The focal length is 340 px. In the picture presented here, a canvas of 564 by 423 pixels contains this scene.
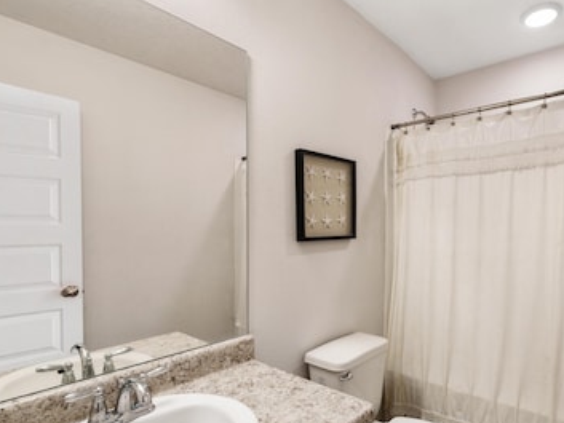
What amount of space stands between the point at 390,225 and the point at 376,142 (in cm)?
48

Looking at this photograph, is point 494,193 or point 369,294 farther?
point 369,294

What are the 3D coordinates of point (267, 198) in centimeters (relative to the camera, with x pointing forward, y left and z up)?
(137, 3, 4)

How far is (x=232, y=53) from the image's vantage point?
1304mm

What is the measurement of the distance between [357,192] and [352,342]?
0.76m

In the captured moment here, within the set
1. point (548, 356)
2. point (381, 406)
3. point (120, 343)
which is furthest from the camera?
point (381, 406)

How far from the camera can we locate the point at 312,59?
1.56 metres

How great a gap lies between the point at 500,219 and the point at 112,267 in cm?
157

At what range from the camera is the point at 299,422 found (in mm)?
802

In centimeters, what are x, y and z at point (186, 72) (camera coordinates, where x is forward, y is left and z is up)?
(120, 28, 43)

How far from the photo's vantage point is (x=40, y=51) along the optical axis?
98cm

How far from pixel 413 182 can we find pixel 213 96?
112cm

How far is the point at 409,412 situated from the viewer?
1.74 meters

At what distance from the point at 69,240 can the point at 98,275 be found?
114 mm

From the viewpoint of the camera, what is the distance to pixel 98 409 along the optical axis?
0.85 meters

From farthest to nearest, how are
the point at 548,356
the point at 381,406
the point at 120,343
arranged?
1. the point at 381,406
2. the point at 548,356
3. the point at 120,343

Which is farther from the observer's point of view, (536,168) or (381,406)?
(381,406)

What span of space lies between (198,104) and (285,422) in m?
0.99

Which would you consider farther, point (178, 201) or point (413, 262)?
point (413, 262)

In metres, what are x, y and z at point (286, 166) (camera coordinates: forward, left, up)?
(1.44, -0.04, 0.17)

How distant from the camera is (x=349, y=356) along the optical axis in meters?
1.41

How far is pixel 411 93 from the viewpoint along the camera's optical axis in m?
2.13

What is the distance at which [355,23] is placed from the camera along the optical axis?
1765 millimetres
